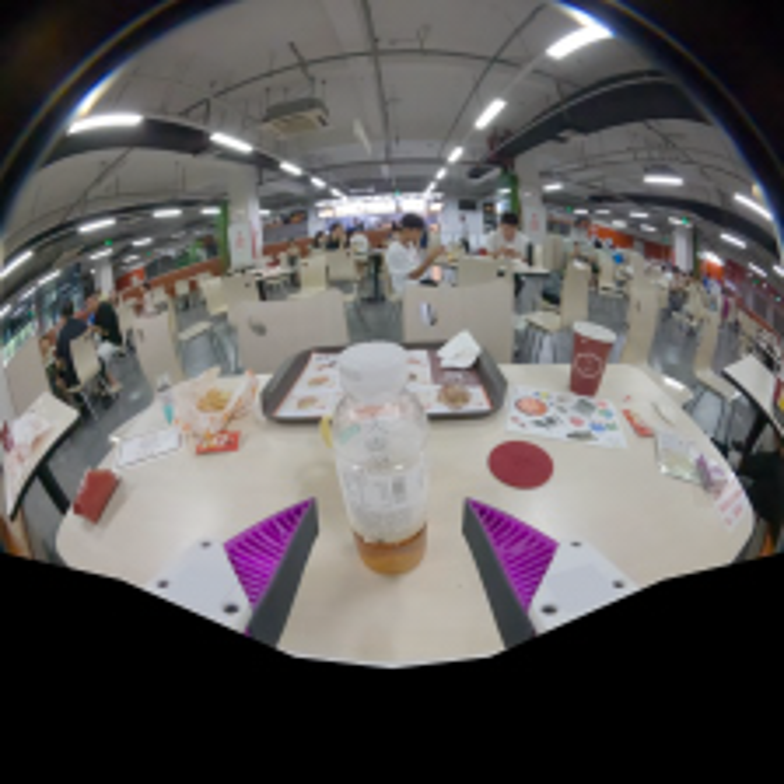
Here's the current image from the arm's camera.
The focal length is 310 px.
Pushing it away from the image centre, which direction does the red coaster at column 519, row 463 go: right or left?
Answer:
Right
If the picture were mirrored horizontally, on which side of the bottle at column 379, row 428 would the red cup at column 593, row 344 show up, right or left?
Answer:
Left
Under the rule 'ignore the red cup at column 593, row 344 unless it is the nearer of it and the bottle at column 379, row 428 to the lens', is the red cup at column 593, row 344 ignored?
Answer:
Yes
